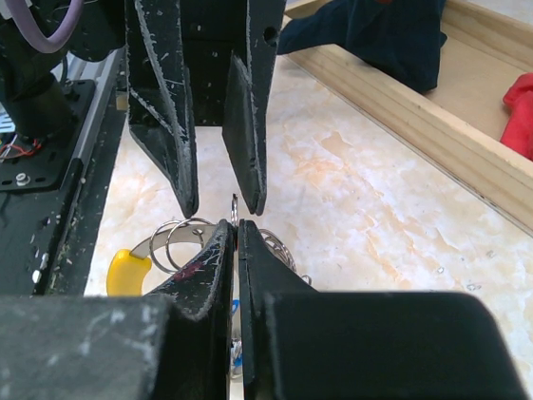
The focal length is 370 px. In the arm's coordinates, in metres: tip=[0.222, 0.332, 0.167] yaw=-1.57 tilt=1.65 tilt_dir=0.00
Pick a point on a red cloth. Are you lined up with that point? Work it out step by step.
Red cloth: at (529, 131)
Spot straight below the gripper: (250, 362)
Error right in the picture ≈ 0.273 m
Error up in the picture ≈ 0.190 m
Picture right, in the arm's axes = (cos(yaw), sin(yaw)) = (cos(-1.57), sin(-1.57)) = (0.001, -1.000)
Picture up, in the arm's axes = (-sin(yaw), cos(yaw)) = (1.000, 0.001)
Move = error right × picture right + error up × picture up = 0.273 × (0.001, -1.000) + 0.190 × (1.000, 0.001) = (0.190, -0.273) m
Goal = tip + move = (0.222, 0.332) + (0.190, -0.273) = (0.412, 0.059) m
Distance to move = √(0.190² + (-0.273)²) = 0.333 m
Lined up (within 0.02 m)? 0.333 ≥ 0.02, so no
